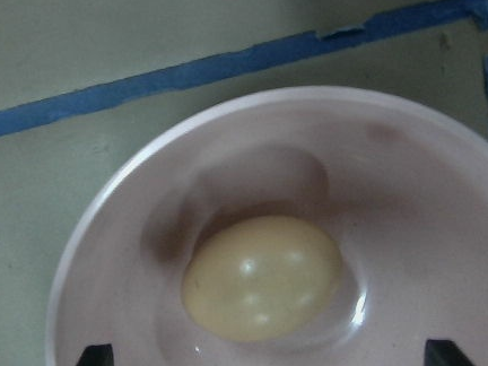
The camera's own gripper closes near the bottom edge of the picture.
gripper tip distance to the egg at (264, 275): 3 cm
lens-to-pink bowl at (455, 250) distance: 18 cm
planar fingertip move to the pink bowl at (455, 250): 7 cm right; 3 cm up
